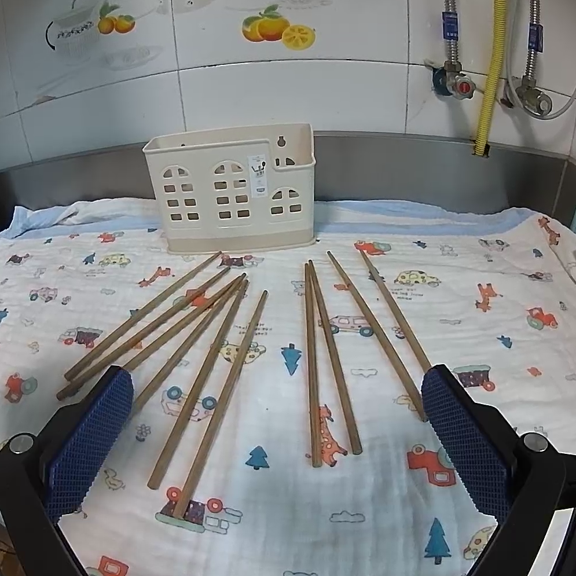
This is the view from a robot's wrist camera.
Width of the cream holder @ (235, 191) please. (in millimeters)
187 millimeters
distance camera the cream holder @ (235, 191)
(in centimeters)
39.8 centimeters
